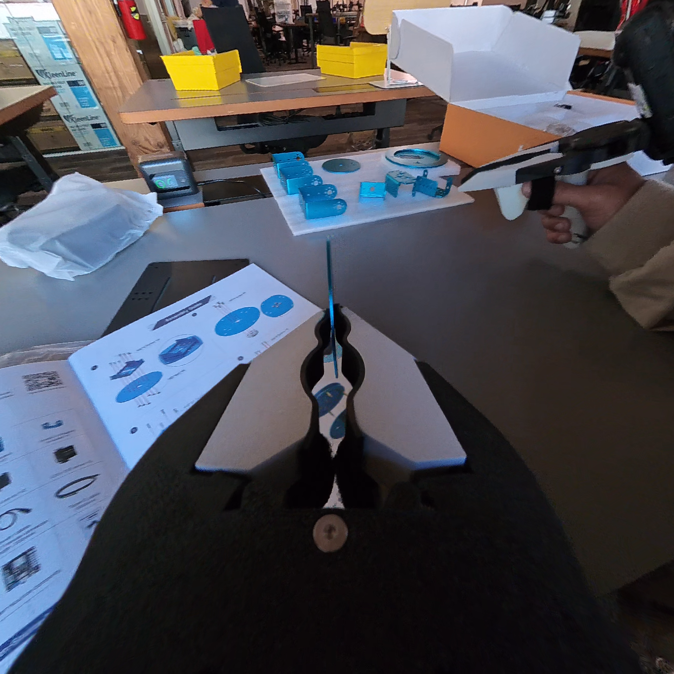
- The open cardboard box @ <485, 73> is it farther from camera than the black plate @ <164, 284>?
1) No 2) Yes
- 2
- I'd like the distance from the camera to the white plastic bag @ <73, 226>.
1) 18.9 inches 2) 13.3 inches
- 2
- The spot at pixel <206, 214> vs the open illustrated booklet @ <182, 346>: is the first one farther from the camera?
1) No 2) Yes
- 2
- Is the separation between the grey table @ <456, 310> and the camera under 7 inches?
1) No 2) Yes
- 1
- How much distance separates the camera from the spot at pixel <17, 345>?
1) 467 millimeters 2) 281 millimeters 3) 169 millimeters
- 2
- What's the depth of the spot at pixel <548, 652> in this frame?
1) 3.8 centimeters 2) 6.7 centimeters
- 1
